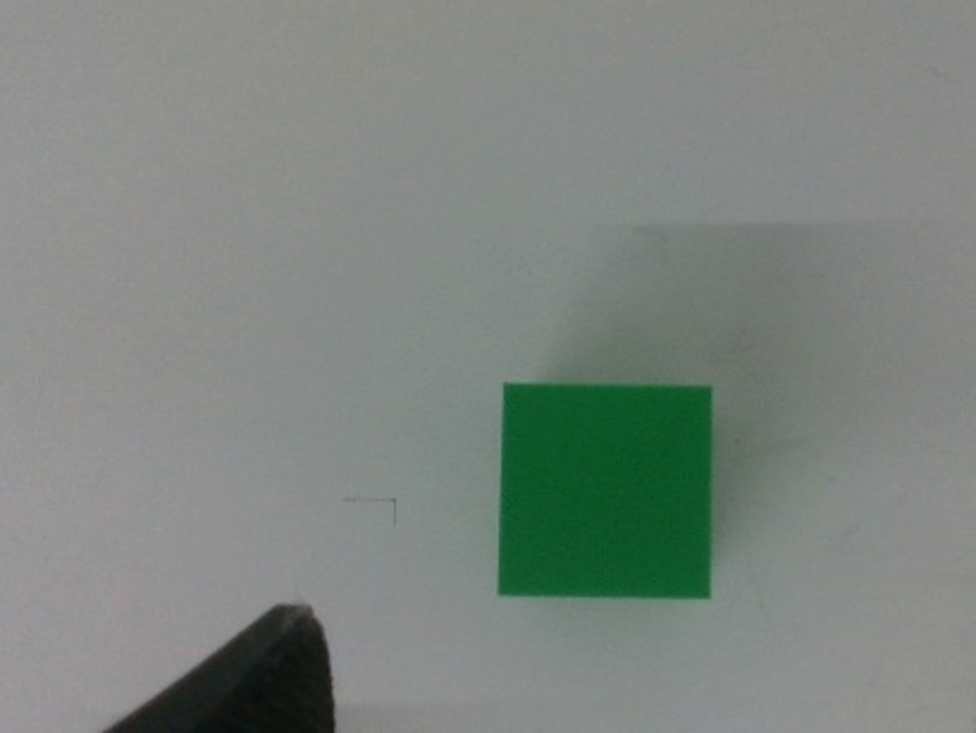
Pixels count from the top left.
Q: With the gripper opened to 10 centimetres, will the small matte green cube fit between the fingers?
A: yes
